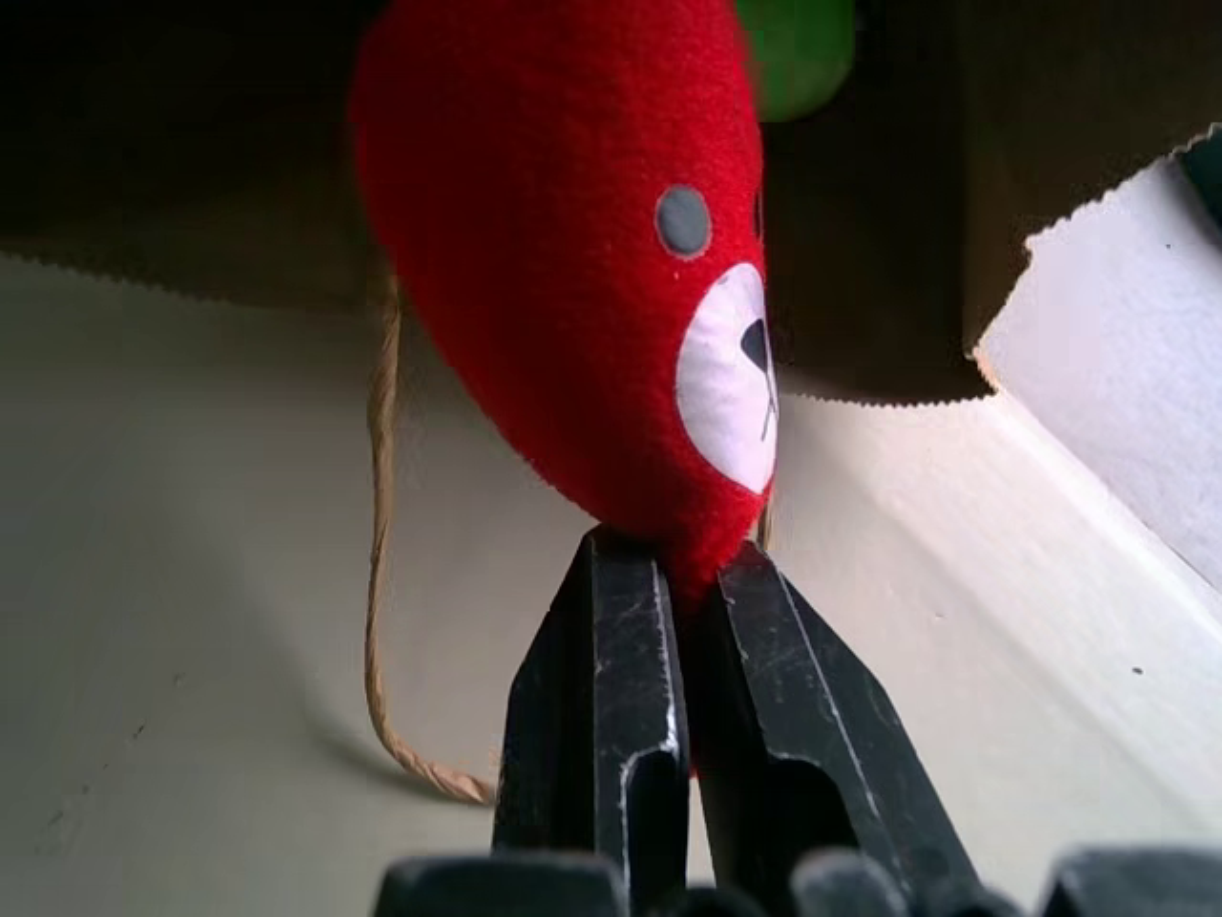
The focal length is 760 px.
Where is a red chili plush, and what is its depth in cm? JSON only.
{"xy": [558, 151], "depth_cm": 6.8}
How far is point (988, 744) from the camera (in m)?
0.174
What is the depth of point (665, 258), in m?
0.071
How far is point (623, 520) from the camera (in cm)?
7.7
